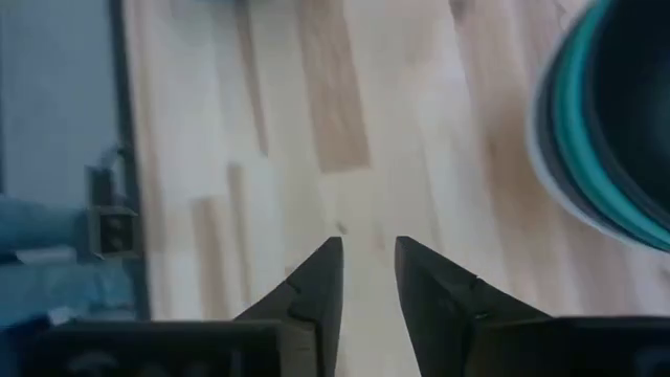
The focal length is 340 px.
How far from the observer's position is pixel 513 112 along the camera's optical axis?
265mm

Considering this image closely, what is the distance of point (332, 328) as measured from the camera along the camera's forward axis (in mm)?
75

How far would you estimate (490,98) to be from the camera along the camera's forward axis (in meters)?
0.269

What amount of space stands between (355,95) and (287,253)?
15.0cm

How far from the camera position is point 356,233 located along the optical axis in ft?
0.937

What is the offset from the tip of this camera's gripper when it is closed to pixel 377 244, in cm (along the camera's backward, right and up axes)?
(-17.2, 2.4, -2.6)

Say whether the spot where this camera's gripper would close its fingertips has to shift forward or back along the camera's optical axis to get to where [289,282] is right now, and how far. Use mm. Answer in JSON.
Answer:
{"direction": "back", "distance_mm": 37}

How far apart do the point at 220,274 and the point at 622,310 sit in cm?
31.7

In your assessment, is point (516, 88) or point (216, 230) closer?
point (516, 88)

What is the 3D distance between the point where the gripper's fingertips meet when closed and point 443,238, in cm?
17.8

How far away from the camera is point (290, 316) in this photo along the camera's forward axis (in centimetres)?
5.8

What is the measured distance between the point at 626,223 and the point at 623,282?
0.144 meters

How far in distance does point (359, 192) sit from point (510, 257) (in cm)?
12.7

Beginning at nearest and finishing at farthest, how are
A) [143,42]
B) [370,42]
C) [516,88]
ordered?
[516,88], [370,42], [143,42]

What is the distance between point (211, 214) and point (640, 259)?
0.341 meters

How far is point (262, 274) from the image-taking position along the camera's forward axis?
30.1 centimetres

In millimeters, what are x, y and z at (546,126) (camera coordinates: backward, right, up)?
(-153, 96, 29)

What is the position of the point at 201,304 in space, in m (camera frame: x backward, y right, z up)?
(-0.313, -0.124, -0.105)

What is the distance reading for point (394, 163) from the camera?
28.3 centimetres

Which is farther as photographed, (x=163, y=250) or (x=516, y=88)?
(x=163, y=250)

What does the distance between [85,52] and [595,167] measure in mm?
475

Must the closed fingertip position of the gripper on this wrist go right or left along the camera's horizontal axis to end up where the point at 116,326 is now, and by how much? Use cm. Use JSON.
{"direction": "left", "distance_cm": 3.3}

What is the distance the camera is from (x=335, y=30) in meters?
0.304

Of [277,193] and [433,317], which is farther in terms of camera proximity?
[277,193]

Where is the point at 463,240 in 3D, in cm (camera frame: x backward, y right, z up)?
(-26.6, 10.0, -3.9)

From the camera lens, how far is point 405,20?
0.953 feet

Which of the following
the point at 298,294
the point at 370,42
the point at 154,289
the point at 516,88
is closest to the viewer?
the point at 298,294
